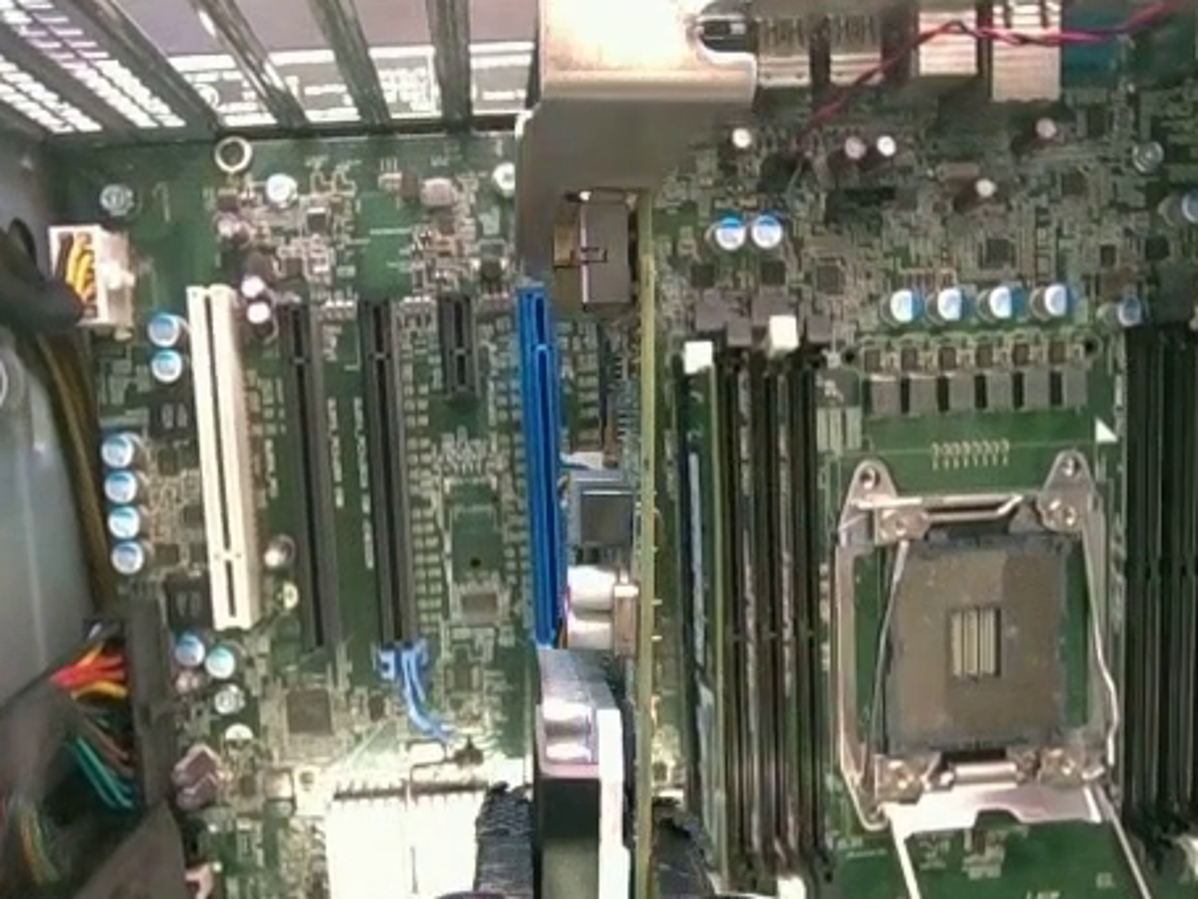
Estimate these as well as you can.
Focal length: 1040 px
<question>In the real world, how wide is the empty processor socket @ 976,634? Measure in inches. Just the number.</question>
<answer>2.0</answer>
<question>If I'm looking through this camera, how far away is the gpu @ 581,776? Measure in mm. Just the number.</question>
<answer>131</answer>
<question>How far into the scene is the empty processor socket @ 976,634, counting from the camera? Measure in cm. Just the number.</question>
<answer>28.4</answer>
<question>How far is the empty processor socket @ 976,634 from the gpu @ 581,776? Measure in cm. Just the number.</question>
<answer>19.2</answer>
